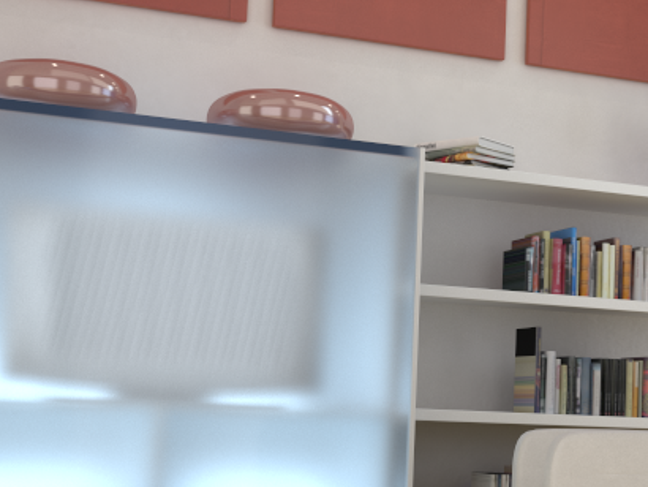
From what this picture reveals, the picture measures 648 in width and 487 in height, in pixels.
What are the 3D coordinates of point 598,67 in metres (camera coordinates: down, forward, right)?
(-0.76, 6.03, 1.19)

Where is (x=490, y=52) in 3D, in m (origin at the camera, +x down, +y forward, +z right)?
(-0.80, 5.87, 0.70)

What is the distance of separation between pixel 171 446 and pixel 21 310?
0.65 m

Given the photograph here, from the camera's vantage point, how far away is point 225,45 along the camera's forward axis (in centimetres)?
555

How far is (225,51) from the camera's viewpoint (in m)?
5.55

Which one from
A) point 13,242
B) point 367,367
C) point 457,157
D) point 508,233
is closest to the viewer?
point 13,242

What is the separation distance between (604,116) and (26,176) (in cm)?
264

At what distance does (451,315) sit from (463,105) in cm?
88

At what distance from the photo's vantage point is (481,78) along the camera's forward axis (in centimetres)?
589

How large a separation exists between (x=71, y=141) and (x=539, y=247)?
1880 millimetres

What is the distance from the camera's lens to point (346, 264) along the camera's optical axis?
193 inches

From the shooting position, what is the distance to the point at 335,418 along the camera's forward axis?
4.82 metres

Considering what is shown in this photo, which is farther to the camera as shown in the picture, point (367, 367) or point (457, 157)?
point (457, 157)

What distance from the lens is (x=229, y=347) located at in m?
4.73

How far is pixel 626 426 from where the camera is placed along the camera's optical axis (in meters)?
5.43

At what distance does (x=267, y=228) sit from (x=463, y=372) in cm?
132

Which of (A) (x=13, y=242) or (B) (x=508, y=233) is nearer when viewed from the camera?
(A) (x=13, y=242)

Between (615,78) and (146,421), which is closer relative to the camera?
(146,421)

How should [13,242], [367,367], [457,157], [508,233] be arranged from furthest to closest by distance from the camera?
1. [508,233]
2. [457,157]
3. [367,367]
4. [13,242]

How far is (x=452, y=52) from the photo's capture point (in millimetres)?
5833

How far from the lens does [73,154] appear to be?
4.64 metres

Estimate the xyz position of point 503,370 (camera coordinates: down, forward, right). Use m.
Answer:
(0.53, 5.78, 0.75)

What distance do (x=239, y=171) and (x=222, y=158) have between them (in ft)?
0.24
